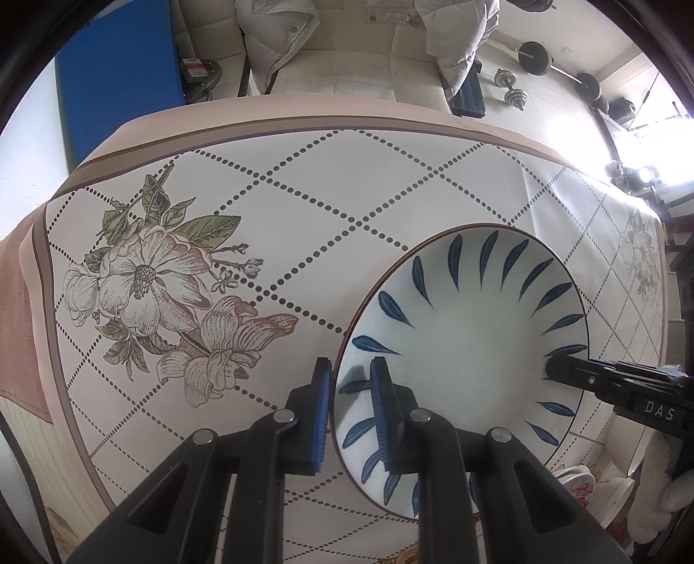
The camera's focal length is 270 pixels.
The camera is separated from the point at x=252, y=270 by 0.14 m.
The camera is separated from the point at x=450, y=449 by 0.06 m.
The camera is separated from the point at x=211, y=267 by 0.14 m.
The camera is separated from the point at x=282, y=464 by 0.06 m.
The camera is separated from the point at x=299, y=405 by 0.09 m.
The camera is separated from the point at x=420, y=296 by 0.14 m.
